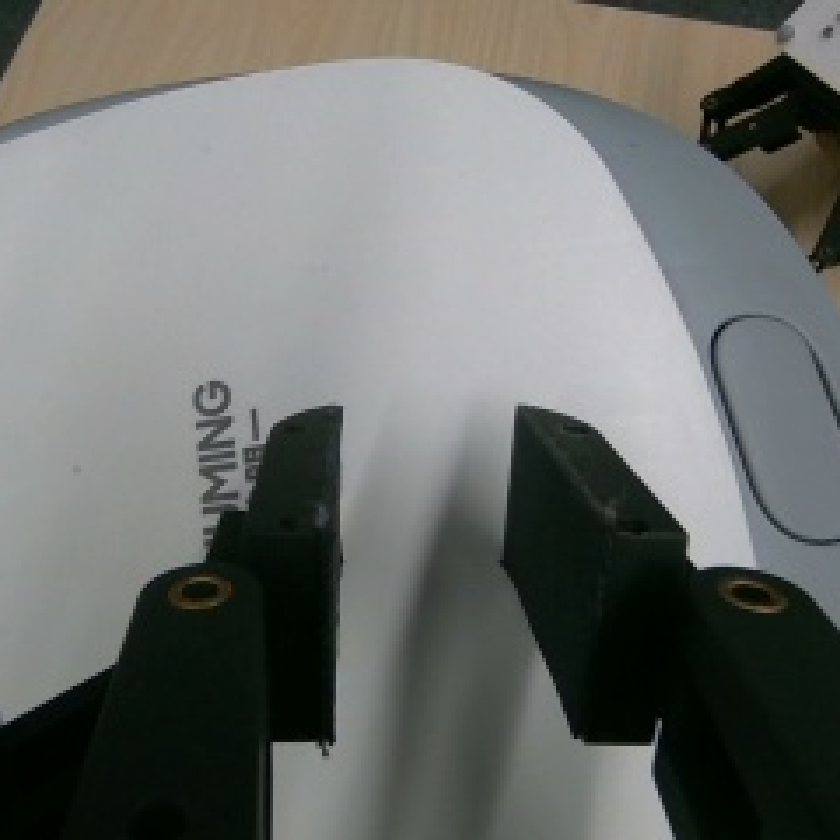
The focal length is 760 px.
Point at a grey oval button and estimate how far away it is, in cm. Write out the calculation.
Location: (789, 425)
Endpoints: (751, 317), (826, 543)
Size in the image = sqrt((826 - 751)**2 + (543 - 317)**2) = 238 px
Actual size ~ 4.1 cm
Depth = focal length * actual size / size in the image = 760 * 4.1 / 238 = 13.1 cm
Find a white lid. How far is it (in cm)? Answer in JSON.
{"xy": [145, 316], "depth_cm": 14.1}
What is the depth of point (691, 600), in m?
0.068
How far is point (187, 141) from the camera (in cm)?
15.4
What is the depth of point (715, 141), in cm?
38.3
